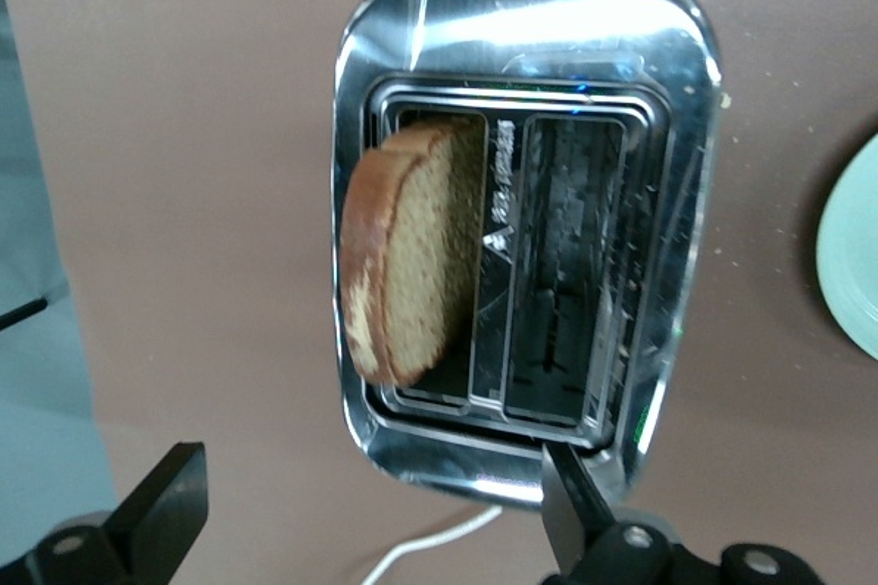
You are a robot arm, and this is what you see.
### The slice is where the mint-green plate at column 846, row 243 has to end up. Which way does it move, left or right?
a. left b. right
a. left

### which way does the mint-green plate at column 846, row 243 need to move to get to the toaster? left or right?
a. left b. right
a. left

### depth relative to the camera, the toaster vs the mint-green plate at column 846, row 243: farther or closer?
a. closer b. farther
a. closer

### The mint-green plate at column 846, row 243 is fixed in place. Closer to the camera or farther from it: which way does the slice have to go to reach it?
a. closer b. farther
b. farther

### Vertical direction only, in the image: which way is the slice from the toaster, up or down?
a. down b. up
a. down

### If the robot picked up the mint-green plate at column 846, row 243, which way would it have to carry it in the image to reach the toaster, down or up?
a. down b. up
b. up

